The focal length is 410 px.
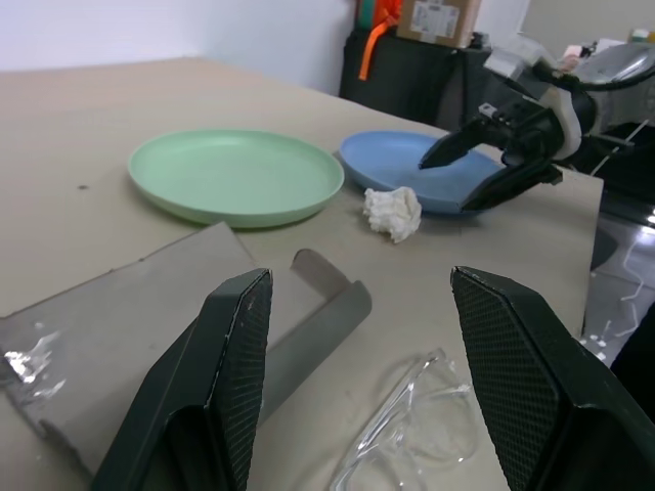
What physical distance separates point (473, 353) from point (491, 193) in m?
0.268

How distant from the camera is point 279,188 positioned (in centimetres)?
37.2

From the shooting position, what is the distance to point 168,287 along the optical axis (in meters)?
0.237

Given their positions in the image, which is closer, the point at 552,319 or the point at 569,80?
the point at 552,319

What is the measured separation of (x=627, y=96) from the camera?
0.325m

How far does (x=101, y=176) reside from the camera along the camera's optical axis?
1.181 ft

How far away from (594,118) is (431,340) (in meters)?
0.240

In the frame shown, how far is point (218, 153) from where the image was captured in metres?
0.414

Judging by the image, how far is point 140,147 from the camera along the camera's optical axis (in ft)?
1.181

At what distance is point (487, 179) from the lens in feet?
1.089

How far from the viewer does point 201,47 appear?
83.6cm

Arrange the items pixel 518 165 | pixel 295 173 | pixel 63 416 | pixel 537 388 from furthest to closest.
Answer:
pixel 295 173 → pixel 518 165 → pixel 63 416 → pixel 537 388

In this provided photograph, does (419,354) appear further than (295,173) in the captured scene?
No

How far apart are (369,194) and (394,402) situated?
0.187 m

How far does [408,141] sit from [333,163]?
0.156 meters

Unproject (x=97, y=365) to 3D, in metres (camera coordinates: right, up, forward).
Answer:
(-0.115, -0.059, 0.197)

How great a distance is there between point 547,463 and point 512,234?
13.45 inches

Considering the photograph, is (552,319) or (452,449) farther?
(452,449)

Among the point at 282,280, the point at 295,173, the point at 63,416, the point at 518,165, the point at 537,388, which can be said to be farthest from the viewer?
the point at 295,173

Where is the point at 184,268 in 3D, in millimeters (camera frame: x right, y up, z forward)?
(-89, -13, 247)

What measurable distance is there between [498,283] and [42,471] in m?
0.184

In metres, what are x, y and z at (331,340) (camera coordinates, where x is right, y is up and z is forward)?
(0.001, -0.048, 0.208)

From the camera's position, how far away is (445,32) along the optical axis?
1.114 metres
